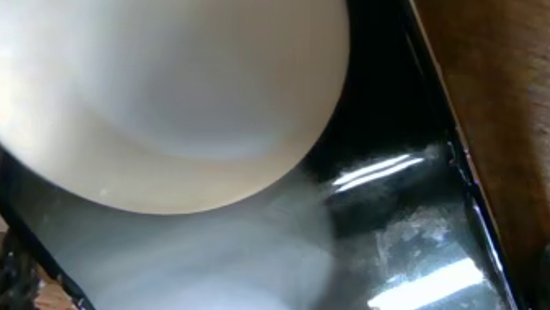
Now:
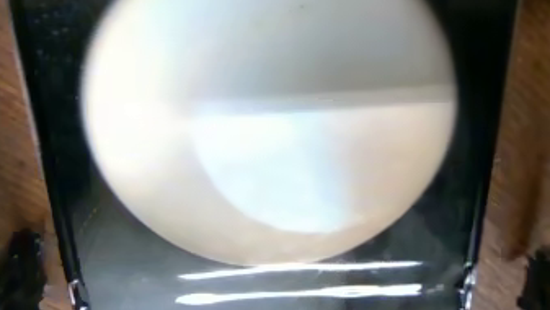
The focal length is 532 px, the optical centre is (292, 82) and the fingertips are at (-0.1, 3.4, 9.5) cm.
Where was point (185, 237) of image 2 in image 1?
[130, 199]
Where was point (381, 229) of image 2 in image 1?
[323, 121]
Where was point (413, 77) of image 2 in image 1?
out of view
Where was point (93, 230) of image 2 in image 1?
[49, 221]
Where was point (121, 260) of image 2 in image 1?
[90, 243]
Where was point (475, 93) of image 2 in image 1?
out of view
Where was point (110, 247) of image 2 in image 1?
[74, 234]
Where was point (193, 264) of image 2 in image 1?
[156, 225]
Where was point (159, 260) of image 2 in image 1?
[122, 231]
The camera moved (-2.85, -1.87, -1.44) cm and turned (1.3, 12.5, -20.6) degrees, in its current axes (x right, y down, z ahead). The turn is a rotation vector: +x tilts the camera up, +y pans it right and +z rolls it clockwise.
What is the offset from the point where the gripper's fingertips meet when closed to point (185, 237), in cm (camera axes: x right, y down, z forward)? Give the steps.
In image 1: (130, 199)
Lens distortion: small
Without the rotation = (130, 199) rotated by (-1.3, -12.5, 20.6) degrees = (-45, 131)
Parallax in x = -45 - 185 = -230 px
Pixels from centre = -45 - 292 = -337 px
Depth = (focal length · move right - pixels from centre · move ahead) / parallax = (532 · (-2.85) - (-337) · (-1.44)) / (-230) = (-1516.2 - 485.28) / (-230) = -2001.48 / (-230) = 8.7 cm
Right of the camera = (x - centre x) · depth / focal length = (185 - 292) · 8.7 / 532 = -1.7 cm
Down from the camera = (y - centre y) · depth / focal length = (237 - 82) · 8.7 / 532 = 2.5 cm
From the fingertips = (right, down, depth) - fingertips = (-1.7, 2.5, 8.7) - (-0.1, 3.4, 9.5) = (-1.6, -0.9, -0.8) cm
Would closing now pinch that exact spot? maybe
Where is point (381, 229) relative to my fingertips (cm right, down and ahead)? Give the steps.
In image 1: (323, 121)
Lens distortion: small
Without the rotation = (323, 121) rotated by (-1.3, -12.5, 20.6) degrees = (190, 121)
Parallax in x = 190 - 381 = -191 px
Pixels from centre = 190 - 292 = -102 px
Depth = (focal length · move right - pixels from centre · move ahead) / parallax = (532 · (-2.85) - (-102) · (-1.44)) / (-191) = (-1516.2 - 146.88) / (-191) = -1663.08 / (-191) = 8.7 cm
Right of the camera = (x - centre x) · depth / focal length = (381 - 292) · 8.7 / 532 = 1.5 cm
Down from the camera = (y - centre y) · depth / focal length = (229 - 82) · 8.7 / 532 = 2.4 cm
From the fingertips = (right, down, depth) - fingertips = (1.5, 2.4, 8.7) - (-0.1, 3.4, 9.5) = (1.6, -1.0, -0.8) cm
Would closing now pinch that exact spot? maybe
